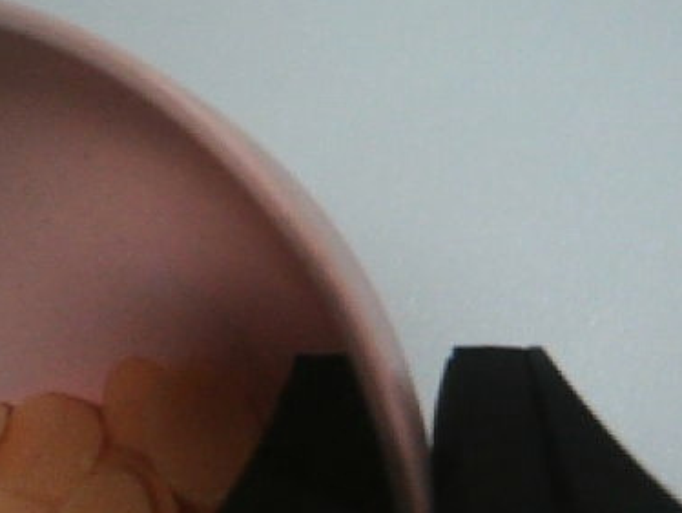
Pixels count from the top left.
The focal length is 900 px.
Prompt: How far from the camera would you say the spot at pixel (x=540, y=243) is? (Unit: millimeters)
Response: about 413 mm

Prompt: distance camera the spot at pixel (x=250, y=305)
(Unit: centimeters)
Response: about 13.6 cm

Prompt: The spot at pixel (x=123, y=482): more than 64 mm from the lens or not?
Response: yes

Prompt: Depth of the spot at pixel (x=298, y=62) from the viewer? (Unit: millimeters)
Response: about 504 mm

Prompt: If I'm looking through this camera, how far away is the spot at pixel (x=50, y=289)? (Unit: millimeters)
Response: about 146 mm

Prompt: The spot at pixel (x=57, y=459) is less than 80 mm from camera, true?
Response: no

